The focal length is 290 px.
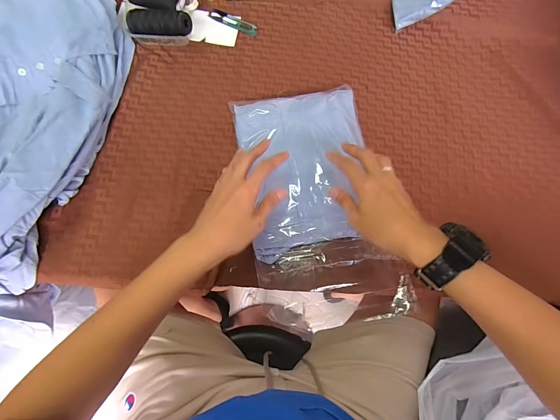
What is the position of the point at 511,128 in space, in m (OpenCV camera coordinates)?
(0.408, -0.145, 0.521)

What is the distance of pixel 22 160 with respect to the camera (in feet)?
1.248

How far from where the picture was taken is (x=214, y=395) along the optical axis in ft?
1.397

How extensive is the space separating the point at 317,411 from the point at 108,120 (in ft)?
1.744

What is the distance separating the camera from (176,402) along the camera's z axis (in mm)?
421

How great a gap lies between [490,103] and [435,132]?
12.6cm

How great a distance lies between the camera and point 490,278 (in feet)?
0.867

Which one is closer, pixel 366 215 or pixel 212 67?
pixel 366 215

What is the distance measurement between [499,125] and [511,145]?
0.130ft

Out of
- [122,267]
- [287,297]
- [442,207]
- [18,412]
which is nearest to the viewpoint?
[18,412]

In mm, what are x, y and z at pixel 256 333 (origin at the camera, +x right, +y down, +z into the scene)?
(-49, 249, 590)

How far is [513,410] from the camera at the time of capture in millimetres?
327

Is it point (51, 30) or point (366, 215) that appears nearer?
point (366, 215)

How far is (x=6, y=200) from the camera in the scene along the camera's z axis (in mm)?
370

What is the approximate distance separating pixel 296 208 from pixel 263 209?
0.299 ft

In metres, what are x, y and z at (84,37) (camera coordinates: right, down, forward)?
(-0.314, -0.277, 0.459)

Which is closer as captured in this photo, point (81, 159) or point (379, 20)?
point (81, 159)

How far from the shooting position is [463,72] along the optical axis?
551 millimetres

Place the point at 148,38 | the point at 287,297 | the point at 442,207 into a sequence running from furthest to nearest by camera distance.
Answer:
the point at 287,297
the point at 148,38
the point at 442,207

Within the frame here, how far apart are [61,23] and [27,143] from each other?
210mm

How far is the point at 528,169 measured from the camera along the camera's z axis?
502mm

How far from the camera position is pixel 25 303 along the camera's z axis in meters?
0.459

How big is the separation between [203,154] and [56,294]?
0.486m
